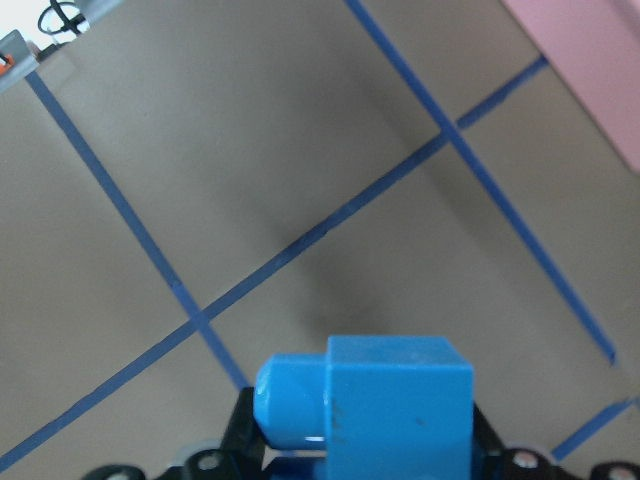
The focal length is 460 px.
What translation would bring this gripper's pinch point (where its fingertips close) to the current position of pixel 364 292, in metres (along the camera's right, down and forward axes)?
(0.020, -0.018, 0.201)

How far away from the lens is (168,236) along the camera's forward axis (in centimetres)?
36.4

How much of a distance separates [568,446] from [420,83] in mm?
304

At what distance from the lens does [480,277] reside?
1.185 feet

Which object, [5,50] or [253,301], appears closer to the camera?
[253,301]

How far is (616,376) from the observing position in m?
0.356

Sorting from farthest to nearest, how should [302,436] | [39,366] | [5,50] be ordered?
[5,50]
[39,366]
[302,436]

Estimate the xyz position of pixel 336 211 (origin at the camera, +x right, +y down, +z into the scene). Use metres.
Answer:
(0.011, -0.024, 0.365)

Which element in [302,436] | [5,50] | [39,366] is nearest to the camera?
[302,436]

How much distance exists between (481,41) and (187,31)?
23.7 centimetres

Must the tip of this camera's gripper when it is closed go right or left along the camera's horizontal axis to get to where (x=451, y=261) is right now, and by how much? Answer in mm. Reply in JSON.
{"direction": "right", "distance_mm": 88}

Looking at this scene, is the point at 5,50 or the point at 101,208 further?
the point at 5,50

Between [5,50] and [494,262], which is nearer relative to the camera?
[494,262]

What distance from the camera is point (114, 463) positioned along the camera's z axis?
1.156ft

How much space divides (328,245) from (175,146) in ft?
0.475

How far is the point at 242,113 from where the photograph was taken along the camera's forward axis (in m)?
0.370

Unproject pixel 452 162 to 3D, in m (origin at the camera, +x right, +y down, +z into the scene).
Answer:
(0.103, -0.063, 0.367)

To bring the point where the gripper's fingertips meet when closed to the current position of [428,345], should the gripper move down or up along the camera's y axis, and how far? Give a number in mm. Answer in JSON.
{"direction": "up", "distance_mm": 27}

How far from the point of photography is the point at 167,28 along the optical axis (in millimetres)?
375

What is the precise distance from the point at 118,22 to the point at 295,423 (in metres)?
0.372

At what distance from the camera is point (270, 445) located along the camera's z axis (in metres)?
0.131

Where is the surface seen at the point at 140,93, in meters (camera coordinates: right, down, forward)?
(-0.146, -0.119, 0.371)

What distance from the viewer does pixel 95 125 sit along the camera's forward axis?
14.57 inches

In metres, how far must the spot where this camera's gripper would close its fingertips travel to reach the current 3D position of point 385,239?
0.215

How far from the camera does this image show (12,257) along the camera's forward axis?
363 mm

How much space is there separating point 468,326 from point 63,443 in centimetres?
32.3

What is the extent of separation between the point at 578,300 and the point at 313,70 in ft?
0.905
